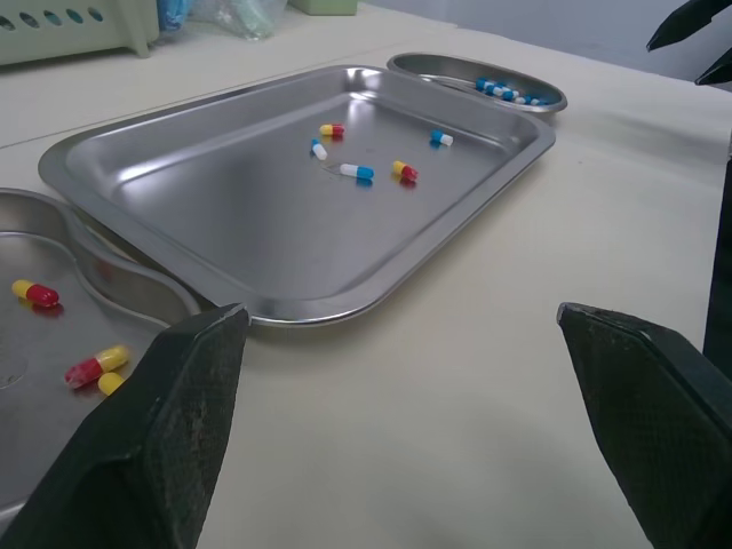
**Question:** How far away from the viewer does the surface at [133, 344] sit?
[A] 50 millimetres [B] 164 millimetres [C] 90 millimetres
**Answer:** [B]

**Question:** Please report the distance between the lens and the surface at [532, 82].
[A] 454 millimetres [B] 2009 millimetres [C] 216 millimetres [D] 955 millimetres
**Answer:** [A]

**Question:** Length of the straight line joining the surface at [532, 82] and the surface at [14, 63]?
[A] 306 millimetres [B] 1130 millimetres [C] 473 millimetres [D] 731 millimetres
**Answer:** [C]

